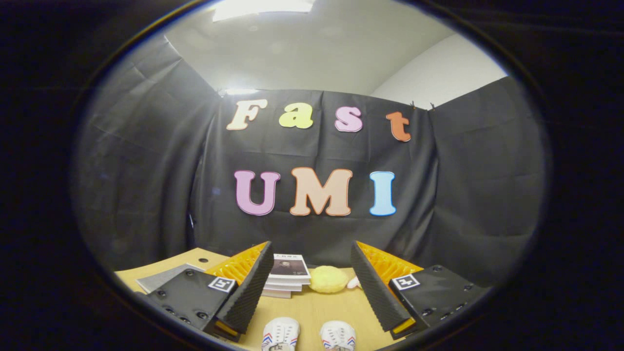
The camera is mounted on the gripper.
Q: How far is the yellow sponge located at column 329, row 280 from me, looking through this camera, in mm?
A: 510 millimeters.
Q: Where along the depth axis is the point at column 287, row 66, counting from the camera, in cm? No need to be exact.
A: 178 centimeters.
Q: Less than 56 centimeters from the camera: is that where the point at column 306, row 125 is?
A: No.
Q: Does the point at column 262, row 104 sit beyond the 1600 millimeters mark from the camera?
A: No.
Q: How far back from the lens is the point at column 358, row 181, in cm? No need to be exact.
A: 100 centimeters.
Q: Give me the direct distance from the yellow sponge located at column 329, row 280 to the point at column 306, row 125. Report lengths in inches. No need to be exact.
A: 43 inches.
